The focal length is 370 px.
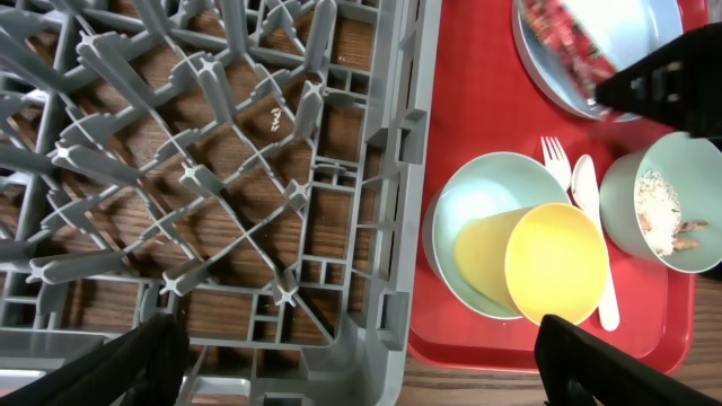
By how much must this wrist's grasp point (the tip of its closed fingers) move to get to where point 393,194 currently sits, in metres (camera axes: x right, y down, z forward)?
(0.019, -0.039, 0.121)

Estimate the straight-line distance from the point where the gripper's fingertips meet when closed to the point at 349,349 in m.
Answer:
0.151

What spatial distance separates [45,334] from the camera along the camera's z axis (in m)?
0.214

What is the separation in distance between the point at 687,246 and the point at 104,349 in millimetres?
435

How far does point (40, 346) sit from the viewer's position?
20.2 cm

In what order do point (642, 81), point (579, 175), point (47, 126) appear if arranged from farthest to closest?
point (579, 175) > point (642, 81) > point (47, 126)

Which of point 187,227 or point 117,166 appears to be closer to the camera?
point 117,166

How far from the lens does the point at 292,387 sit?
0.642 feet

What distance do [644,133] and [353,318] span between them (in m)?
0.340

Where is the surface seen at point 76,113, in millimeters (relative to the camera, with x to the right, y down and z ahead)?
(-177, -56, 224)

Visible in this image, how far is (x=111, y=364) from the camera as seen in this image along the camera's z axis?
6.8cm

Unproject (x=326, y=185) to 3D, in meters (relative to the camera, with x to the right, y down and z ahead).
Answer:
(-0.025, -0.013, 0.264)

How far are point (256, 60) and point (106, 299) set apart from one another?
0.628 ft

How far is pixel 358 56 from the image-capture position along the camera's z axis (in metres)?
0.291

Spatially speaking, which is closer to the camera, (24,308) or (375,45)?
(24,308)

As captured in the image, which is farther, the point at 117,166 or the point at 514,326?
the point at 514,326

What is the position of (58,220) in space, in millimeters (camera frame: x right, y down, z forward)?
(-180, 10, 214)

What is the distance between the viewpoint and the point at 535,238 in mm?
249

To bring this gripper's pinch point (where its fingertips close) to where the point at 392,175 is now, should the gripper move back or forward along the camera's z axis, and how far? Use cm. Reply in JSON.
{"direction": "forward", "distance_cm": 11.8}

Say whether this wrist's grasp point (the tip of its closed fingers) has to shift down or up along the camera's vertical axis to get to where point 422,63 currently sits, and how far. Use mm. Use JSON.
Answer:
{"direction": "up", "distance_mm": 109}

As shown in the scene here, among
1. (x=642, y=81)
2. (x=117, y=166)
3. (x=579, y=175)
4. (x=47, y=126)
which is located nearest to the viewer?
(x=117, y=166)

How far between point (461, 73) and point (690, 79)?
0.503 ft

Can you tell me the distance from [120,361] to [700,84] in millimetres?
328

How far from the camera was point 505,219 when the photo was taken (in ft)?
0.781

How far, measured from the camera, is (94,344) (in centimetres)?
20.7

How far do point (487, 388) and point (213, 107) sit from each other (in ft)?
0.977

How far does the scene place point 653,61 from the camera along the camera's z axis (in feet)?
0.836
